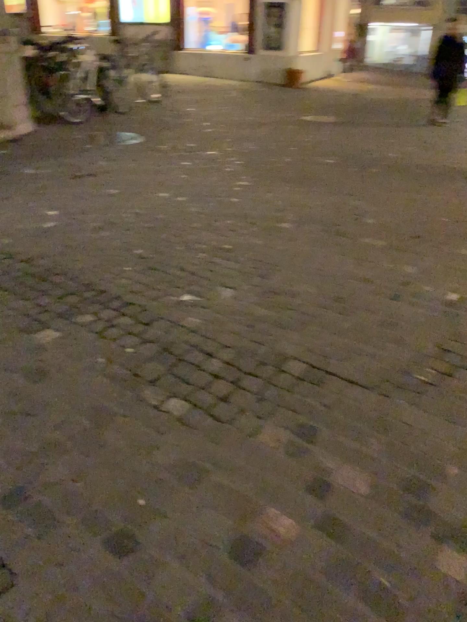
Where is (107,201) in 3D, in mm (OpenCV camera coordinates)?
(-987, -807, 4059)

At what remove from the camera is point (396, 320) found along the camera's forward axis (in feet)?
8.34

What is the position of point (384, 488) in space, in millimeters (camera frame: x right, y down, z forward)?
(469, 570, 1596)

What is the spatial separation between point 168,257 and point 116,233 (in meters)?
0.55

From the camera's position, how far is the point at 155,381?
79.4 inches

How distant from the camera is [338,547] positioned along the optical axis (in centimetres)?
140

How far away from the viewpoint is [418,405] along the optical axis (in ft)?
6.46

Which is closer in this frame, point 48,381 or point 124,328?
point 48,381

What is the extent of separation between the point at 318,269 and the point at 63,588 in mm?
2181

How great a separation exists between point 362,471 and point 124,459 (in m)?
0.76

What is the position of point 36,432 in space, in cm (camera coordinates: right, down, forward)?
(-66, 43, 174)

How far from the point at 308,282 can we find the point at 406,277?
603 millimetres

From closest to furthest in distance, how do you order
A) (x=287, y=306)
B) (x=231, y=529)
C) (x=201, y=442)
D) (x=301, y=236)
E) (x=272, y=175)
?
(x=231, y=529), (x=201, y=442), (x=287, y=306), (x=301, y=236), (x=272, y=175)

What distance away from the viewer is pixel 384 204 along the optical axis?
167 inches

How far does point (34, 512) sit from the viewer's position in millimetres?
1468

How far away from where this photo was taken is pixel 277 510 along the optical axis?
151 cm

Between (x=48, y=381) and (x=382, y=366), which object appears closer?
(x=48, y=381)

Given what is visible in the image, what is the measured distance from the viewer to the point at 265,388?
2020 millimetres

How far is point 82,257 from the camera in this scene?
306 cm

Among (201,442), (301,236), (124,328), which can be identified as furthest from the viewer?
(301,236)

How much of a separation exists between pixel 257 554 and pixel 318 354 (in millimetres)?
1023

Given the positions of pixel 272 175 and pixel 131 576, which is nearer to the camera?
pixel 131 576

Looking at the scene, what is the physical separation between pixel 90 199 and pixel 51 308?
1.85 metres
